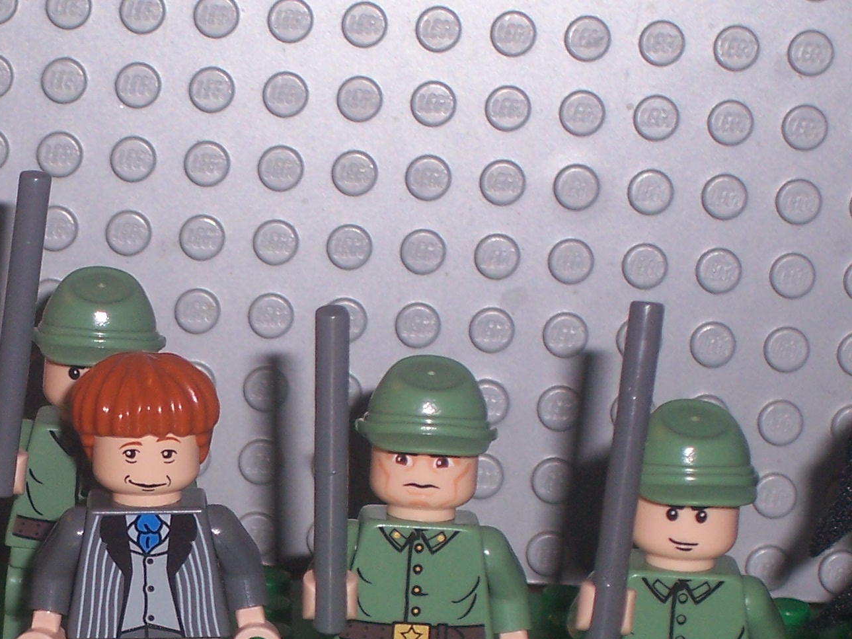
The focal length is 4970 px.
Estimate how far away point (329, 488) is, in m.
0.459
